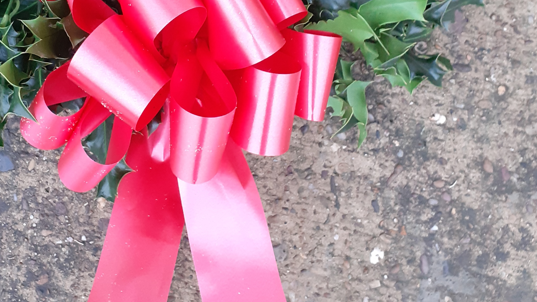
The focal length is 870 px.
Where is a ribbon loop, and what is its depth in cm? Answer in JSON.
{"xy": [199, 115], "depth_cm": 43.4}
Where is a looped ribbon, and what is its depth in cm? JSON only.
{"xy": [200, 133], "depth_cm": 43.8}
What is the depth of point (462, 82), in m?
0.560
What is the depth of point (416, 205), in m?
0.559
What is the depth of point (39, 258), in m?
0.564
